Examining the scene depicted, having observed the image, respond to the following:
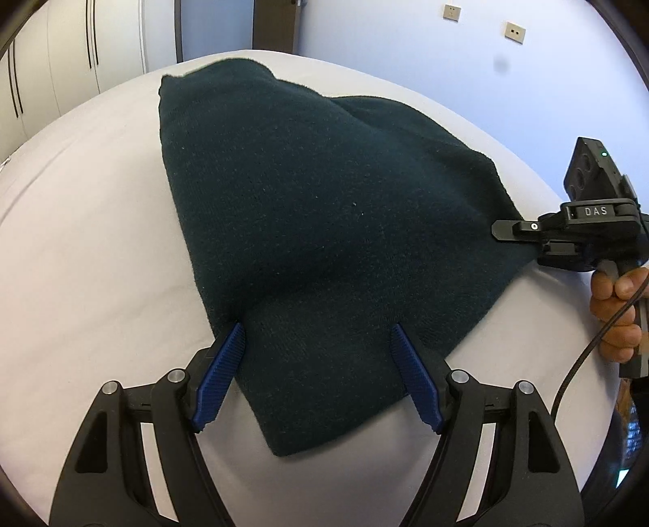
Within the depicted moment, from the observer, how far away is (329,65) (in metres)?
0.526

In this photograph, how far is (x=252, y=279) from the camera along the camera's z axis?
119 millimetres

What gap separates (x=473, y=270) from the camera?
5.82 inches

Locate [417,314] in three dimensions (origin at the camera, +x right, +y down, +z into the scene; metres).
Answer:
(0.055, 0.028, 0.130)

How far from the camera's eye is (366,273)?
5.35 inches

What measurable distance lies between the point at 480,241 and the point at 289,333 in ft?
0.501

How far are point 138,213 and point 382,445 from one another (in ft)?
0.815

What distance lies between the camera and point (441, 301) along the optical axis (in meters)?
0.134

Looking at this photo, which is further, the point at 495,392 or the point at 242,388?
the point at 242,388

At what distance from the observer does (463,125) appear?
0.331 meters

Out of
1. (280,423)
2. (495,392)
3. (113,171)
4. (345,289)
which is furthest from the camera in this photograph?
(113,171)

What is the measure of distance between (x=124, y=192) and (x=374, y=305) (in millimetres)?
258

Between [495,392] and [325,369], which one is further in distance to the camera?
[325,369]

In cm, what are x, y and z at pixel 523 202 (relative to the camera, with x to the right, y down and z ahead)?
(24.2, -7.3, 21.6)

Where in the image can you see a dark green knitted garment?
(324, 226)

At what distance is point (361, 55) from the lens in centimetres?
149.9

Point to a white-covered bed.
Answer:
[81, 251]

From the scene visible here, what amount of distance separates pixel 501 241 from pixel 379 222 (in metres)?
0.116

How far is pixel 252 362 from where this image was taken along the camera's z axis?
0.369 ft
